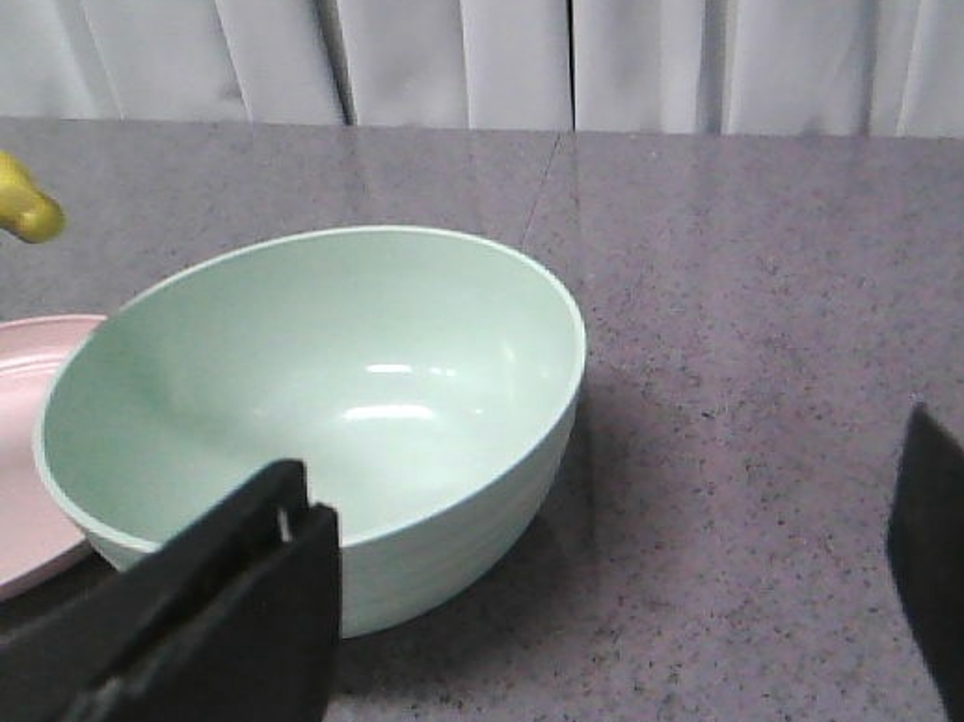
Operator: Which sideways direction is away from the bowl located at <399, 358> for the gripper, left or right?
Robot: Right.
Operator: Gripper fingertips to the pink plate located at <43, 544>, straight line: more than 29 inches? True or false?
Robot: False.
Operator: To place the pink plate located at <43, 544> at the bowl located at <399, 358>, would a person move it down or up in the picture?
Robot: Up.
Operator: Would a 5.7 inches advance along the gripper axis leave the fingertips short of the level of the bowl located at <399, 358>? True or false?
Robot: True.
